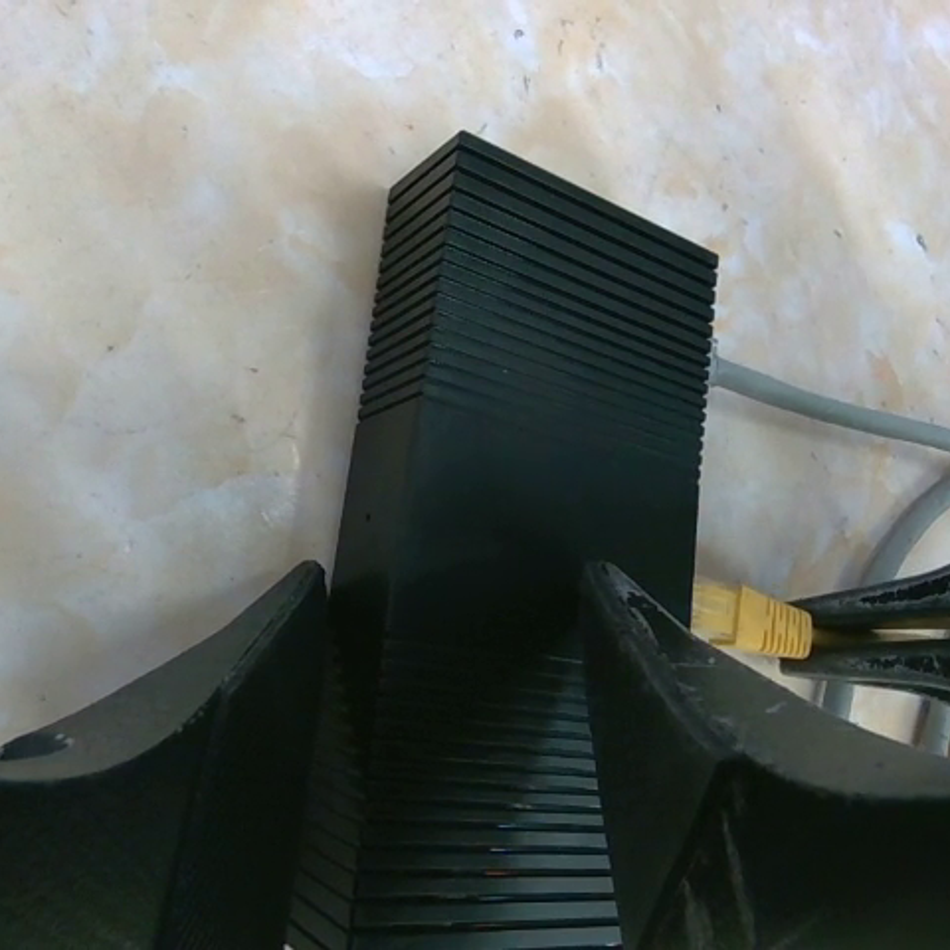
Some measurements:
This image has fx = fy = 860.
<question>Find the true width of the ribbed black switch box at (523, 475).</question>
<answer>2.7 inches</answer>
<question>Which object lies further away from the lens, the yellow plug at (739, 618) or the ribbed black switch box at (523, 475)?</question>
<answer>the yellow plug</answer>
